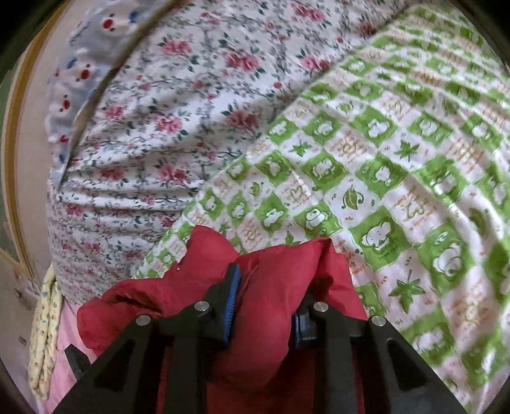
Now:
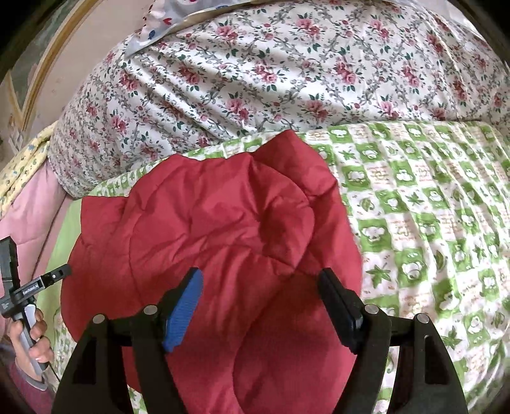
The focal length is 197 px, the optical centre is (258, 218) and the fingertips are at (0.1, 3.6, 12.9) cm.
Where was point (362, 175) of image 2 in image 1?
[329, 162]
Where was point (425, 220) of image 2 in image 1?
[435, 171]
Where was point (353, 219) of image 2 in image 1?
[345, 232]
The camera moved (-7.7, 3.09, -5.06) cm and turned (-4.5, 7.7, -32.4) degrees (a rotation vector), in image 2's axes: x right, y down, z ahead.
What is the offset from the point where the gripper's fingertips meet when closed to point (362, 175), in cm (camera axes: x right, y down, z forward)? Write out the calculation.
Same point in image 1: (329, 162)
Lens distortion: too large to triangulate
Depth ≈ 25.4 cm
Right of the camera ≈ 15.2 cm
Down from the camera ≈ -6.2 cm
Offset = (right, down, depth) - fingertips = (15.2, -6.2, 25.4) - (0.1, 3.6, 12.9) = (15.1, -9.8, 12.5) cm
If I closed now, would that point be between the fingertips? no
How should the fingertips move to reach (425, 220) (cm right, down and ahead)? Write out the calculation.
Same point in image 1: (435, 171)
Lens distortion: too large to triangulate
Depth ≈ 18.1 cm
Right of the camera ≈ 21.1 cm
Down from the camera ≈ 0.3 cm
Offset = (right, down, depth) - fingertips = (21.1, 0.3, 18.1) - (0.1, 3.6, 12.9) = (21.0, -3.3, 5.2) cm
If I closed now, would that point be between the fingertips? no
